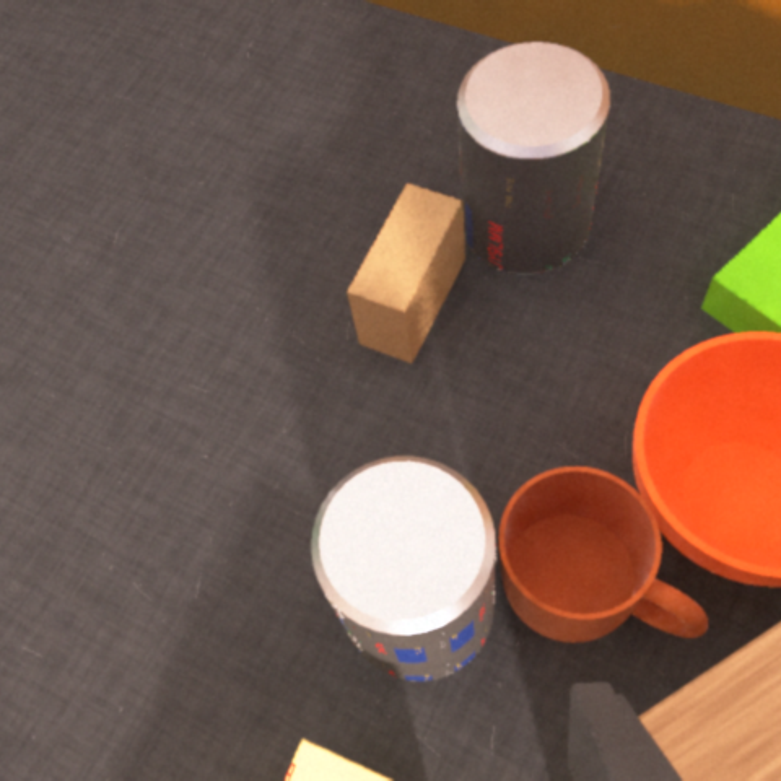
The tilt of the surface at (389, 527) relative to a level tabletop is 0 deg.
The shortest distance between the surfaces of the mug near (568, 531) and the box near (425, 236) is 11 centimeters.
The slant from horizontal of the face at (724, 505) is 0 deg.
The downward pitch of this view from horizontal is 63 deg.
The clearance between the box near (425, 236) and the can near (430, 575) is 10 centimeters.
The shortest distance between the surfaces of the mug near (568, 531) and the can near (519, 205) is 14 centimeters.
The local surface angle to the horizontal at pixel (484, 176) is 90 deg.
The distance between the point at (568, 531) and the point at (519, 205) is 17 centimeters.
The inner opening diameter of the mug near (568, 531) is 7 centimeters.
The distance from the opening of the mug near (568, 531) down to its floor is 6 centimeters.
